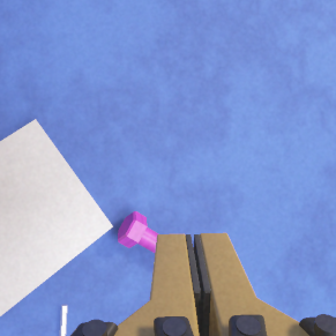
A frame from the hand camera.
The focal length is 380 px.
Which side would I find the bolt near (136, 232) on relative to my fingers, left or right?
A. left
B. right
A
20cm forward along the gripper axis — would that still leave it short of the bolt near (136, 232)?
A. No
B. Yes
A
